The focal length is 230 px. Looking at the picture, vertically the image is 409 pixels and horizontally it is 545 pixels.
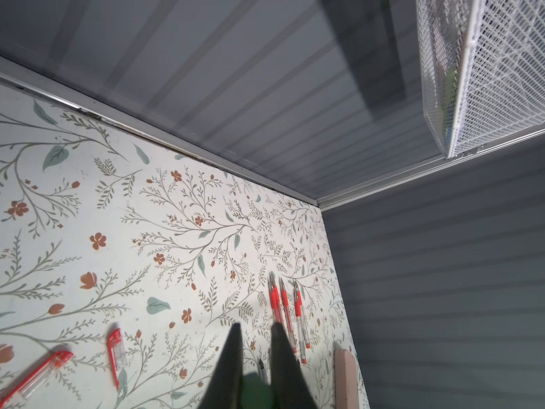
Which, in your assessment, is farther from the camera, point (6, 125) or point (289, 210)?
point (289, 210)

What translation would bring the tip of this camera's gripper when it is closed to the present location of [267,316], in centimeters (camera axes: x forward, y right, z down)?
(34.4, -0.3, 15.0)

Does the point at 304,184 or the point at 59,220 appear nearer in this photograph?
the point at 59,220

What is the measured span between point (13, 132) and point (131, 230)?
0.140m

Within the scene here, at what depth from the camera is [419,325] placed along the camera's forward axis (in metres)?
0.712

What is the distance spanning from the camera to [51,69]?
0.828ft

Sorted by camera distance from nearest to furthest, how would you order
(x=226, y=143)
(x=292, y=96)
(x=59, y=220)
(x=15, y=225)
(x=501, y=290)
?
(x=15, y=225)
(x=59, y=220)
(x=292, y=96)
(x=226, y=143)
(x=501, y=290)

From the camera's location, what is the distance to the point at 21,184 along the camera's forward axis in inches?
7.76

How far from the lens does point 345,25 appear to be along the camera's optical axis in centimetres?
29.1

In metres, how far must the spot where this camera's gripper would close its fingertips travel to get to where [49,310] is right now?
0.219

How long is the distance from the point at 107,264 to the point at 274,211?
1.269ft

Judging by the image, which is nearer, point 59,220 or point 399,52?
point 59,220

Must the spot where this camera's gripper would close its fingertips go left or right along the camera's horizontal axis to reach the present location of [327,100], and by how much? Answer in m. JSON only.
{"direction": "right", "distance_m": 0.102}

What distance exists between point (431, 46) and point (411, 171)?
0.574 metres

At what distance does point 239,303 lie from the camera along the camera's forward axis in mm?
389

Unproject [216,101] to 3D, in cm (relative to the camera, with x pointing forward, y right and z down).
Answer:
(35.3, -8.9, -15.2)

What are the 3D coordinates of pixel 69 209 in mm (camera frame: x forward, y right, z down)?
(224, -213, 5)

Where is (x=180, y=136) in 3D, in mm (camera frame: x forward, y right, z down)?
(409, -171, -117)

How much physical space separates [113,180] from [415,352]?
869mm

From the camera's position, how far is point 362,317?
79.4cm

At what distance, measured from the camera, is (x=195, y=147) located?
0.423 m

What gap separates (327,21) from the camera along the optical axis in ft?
0.921

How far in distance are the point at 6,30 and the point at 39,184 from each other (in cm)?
15.3

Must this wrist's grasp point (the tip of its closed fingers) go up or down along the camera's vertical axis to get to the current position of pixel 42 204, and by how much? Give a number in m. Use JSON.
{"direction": "up", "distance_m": 0.050}

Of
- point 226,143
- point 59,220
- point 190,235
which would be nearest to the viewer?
point 59,220

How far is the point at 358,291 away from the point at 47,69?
90.2 centimetres

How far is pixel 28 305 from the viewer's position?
0.180 meters
